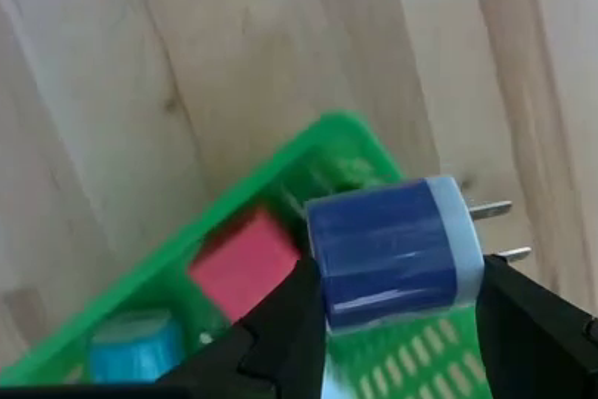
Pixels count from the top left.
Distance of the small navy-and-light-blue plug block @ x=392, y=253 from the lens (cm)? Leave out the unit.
10.0

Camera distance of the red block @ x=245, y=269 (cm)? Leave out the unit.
16.0

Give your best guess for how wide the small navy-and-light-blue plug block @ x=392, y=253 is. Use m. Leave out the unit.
0.033

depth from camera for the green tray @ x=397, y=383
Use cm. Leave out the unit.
18.9

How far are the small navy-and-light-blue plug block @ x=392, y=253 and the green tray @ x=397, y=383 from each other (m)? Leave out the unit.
0.108

